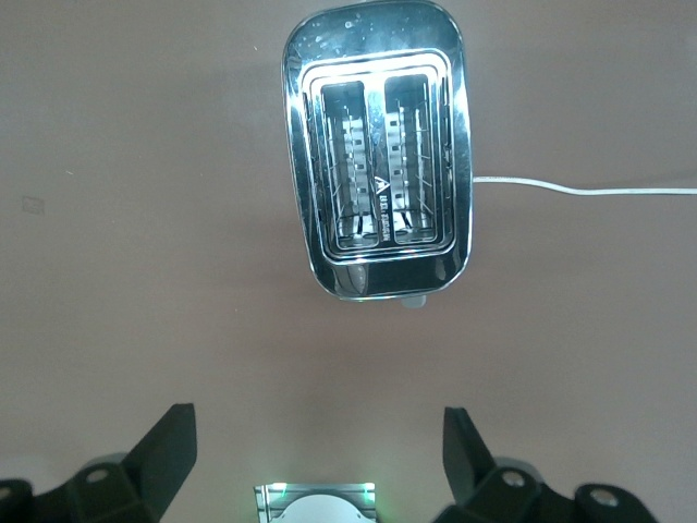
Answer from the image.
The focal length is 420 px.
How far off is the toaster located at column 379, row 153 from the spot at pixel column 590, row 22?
around 32.9 centimeters
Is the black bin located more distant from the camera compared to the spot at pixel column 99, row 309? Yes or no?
not found
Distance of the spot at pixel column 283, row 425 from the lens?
around 65.0 centimeters
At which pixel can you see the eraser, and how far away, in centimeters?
not found
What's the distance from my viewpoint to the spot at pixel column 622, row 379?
around 61.2 centimeters
